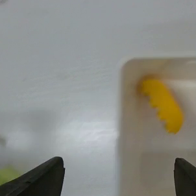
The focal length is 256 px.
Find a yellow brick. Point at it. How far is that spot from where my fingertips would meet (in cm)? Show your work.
Where the fingertips would meet: pixel (117, 163), depth: about 14.9 cm
Yellow brick: pixel (161, 104), depth: about 25.8 cm
Forward = object depth - fingertip depth = 25.8 - 14.9 = 10.9 cm
Right of the fingertips: about 4.0 cm
Down from the fingertips: about -4.6 cm
Distance = sqrt(forward^2 + right^2 + down^2) = sqrt(10.9^2 + 4.0^2 + (-4.6)^2) = 12.5 cm
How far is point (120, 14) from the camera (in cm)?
28.7
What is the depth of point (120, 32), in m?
0.288
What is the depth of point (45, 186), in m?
0.117
